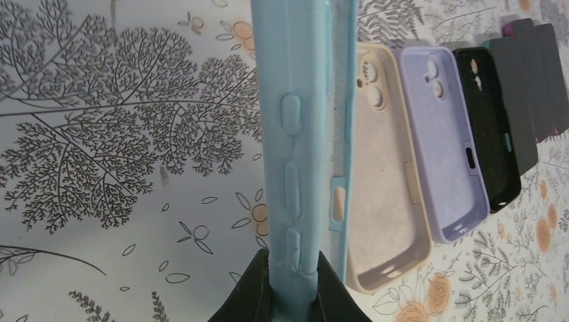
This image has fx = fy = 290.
> distance camera the case at pixel column 298, row 134
I need it in mm. Digits only.
51
> Estimate the distance from the camera to the spot at pixel column 410, row 35. I need it in mm. Digits only.
236
> Is the camera closer to the spot at pixel column 523, row 66 than to the spot at pixel column 25, row 303?
no
> In terms of distance from the camera, does the spot at pixel column 56, row 50 exceed the spot at pixel column 406, row 26?
no
